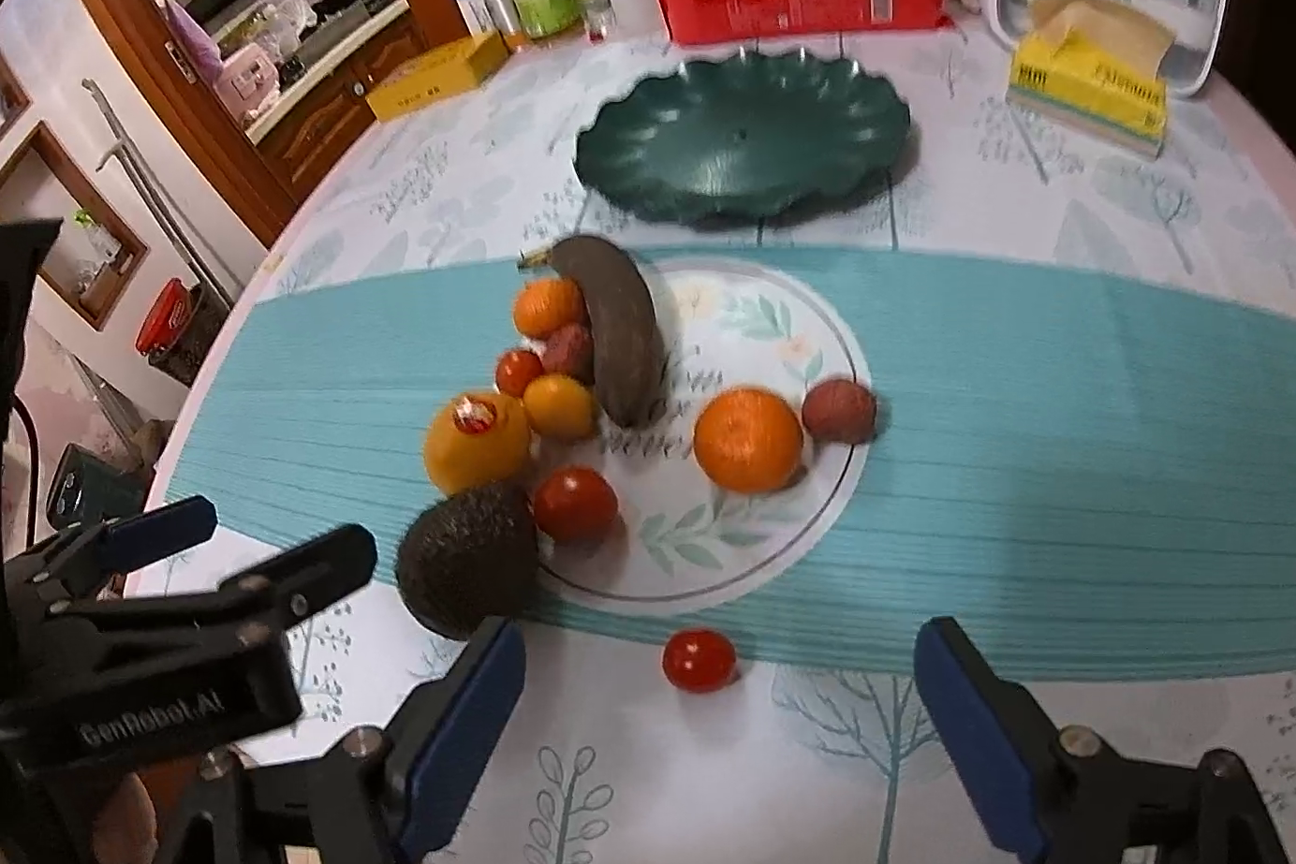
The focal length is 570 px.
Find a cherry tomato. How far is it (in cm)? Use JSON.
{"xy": [699, 662], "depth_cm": 20.2}
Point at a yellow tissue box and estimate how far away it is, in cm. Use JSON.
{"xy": [460, 65], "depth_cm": 50.6}
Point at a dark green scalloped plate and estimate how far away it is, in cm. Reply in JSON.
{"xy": [751, 133], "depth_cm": 36.3}
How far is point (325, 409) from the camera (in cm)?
33.2
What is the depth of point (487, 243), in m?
0.370
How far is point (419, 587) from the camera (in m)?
0.201
